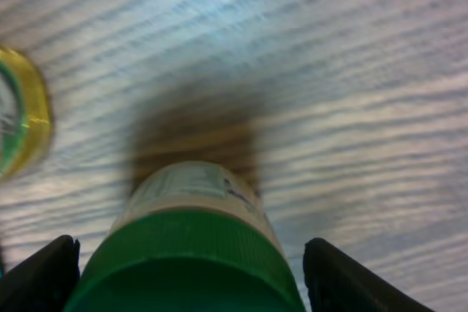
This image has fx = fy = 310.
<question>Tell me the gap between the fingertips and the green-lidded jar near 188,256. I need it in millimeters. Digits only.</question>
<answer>25</answer>
